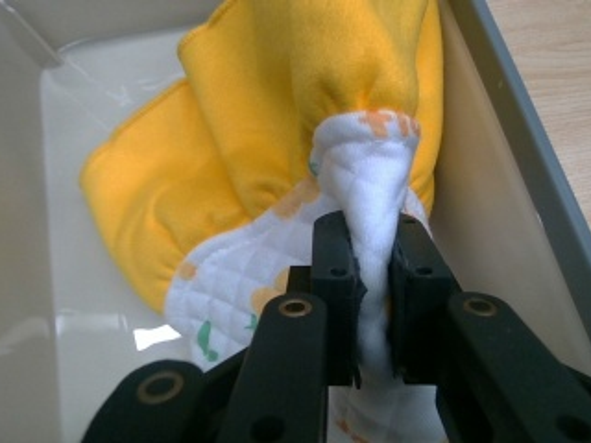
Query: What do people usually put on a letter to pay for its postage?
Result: A stamp
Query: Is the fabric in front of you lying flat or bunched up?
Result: Bunched up
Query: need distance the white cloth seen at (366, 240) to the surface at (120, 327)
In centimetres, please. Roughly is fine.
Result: around 14 cm
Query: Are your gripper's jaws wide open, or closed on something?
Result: Closed on something
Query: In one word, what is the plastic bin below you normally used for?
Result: Storage
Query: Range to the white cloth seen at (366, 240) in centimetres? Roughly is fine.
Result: around 8 cm
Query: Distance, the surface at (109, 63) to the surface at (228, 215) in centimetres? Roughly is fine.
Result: around 13 cm
